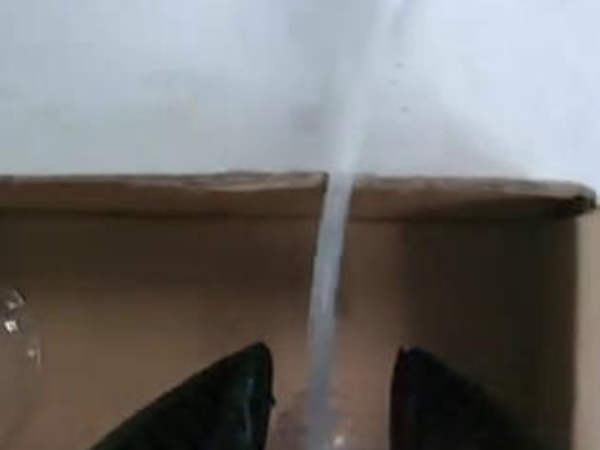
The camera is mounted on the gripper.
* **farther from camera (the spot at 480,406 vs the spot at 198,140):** the spot at 198,140
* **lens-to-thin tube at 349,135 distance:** 17 cm
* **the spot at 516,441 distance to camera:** 11 cm
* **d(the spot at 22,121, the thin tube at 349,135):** 7 cm
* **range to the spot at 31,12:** 19 cm
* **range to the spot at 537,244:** 16 cm
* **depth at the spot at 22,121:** 19 cm
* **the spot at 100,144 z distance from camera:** 18 cm
